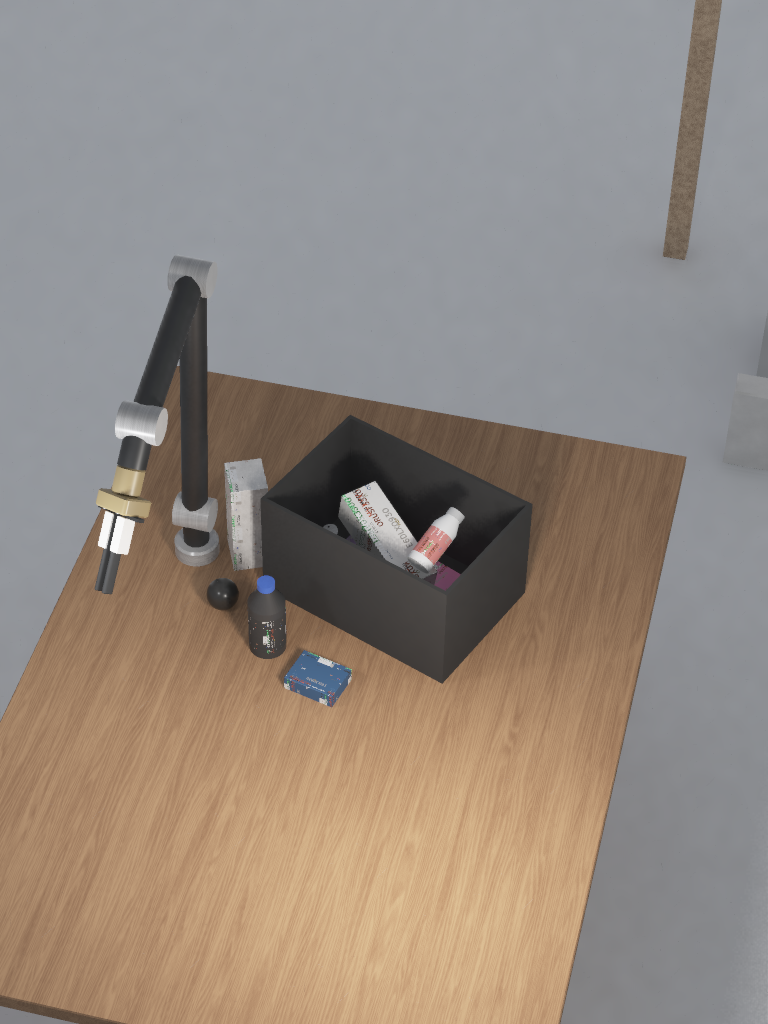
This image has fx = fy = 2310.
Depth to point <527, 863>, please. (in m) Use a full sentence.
In this image, the depth of point <527, 863> is roughly 3.65 m.

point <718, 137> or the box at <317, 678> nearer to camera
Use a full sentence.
When point <718, 137> and the box at <317, 678> are compared by distance to the camera, the closer is the box at <317, 678>.

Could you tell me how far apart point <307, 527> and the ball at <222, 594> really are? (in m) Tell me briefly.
Straight-line distance, point <307, 527> to the ball at <222, 594>: 0.22 m.

